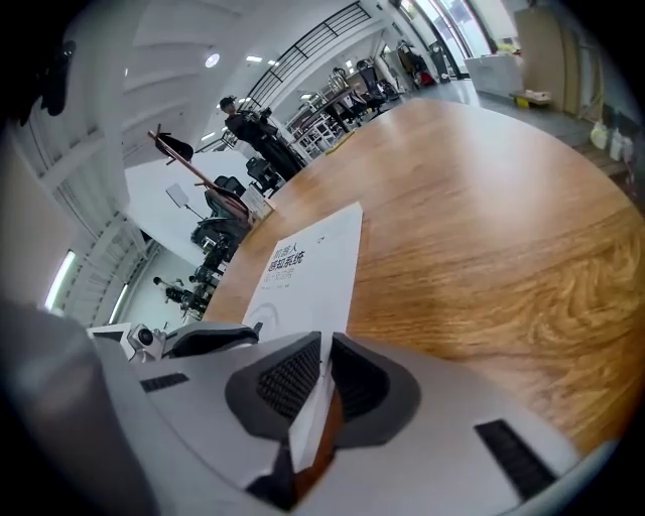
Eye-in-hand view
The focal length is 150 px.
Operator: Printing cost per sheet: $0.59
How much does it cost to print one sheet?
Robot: Printing one sheet costs $0.59.
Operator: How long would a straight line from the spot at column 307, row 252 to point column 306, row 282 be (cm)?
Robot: 5.3
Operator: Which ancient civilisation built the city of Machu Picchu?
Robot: Machu Picchu was built by the Inca civilisation.
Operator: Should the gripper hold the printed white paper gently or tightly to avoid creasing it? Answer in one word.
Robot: Gently
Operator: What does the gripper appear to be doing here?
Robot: It seems to be gripping a white sheet or booklet with printed text at the edge of a wooden table.
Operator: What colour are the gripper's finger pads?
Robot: The gripper's finger pads are black.
